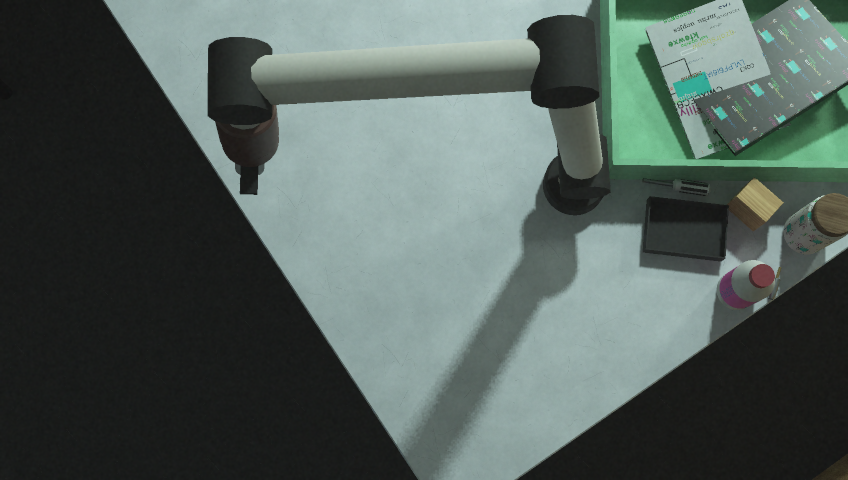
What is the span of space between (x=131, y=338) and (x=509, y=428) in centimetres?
96.0

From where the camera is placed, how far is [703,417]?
6.989 ft

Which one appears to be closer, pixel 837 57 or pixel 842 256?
pixel 837 57

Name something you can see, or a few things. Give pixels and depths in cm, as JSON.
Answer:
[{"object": "block", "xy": [754, 204], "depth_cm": 150.2}, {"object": "book", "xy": [706, 63], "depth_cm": 156.3}]

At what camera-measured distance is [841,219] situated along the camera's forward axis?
1.431 meters

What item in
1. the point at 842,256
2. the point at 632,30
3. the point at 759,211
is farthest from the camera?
the point at 842,256

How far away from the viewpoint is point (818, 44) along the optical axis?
1.551 meters

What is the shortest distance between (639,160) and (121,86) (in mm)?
1216

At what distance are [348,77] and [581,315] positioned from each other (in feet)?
1.917

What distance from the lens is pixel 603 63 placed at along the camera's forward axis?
158.5 cm

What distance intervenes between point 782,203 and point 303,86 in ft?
2.412

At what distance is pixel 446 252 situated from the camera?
1546mm

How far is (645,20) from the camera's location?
161.7cm

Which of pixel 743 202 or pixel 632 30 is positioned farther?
pixel 632 30

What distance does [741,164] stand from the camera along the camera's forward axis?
1497 millimetres

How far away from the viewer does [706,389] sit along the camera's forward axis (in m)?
2.141

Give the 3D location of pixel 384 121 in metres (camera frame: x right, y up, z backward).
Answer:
(-0.057, 0.172, -1.586)

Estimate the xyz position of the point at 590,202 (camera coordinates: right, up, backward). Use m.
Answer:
(0.232, 0.052, -1.526)
